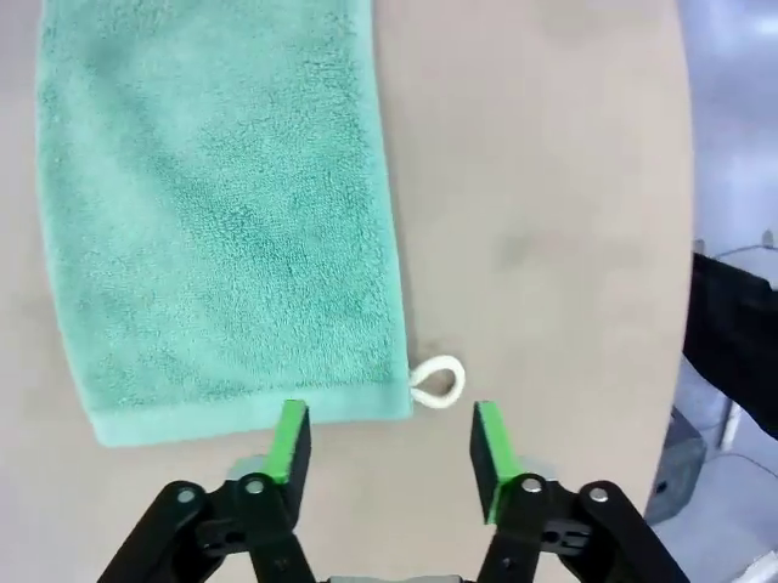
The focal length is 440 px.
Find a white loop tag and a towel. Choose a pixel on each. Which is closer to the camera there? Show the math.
White loop tag: at (441, 363), depth ≈ 21.3 cm
Towel: at (214, 191), depth ≈ 18.5 cm
Depths: 18.5 < 21.3
Closer: towel
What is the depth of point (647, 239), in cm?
21.3
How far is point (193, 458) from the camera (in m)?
0.216
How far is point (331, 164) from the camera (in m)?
0.188
